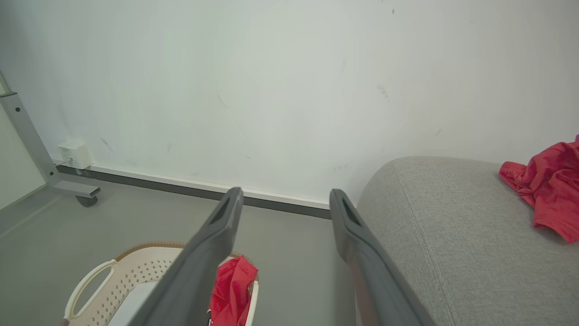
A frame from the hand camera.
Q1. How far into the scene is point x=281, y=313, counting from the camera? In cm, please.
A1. 51.3

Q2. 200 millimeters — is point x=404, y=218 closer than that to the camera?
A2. nope

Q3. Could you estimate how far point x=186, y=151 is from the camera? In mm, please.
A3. 745

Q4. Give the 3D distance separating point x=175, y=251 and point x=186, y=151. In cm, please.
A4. 38.1

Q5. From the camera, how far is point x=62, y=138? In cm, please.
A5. 82.1

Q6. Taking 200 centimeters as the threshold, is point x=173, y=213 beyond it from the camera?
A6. nope

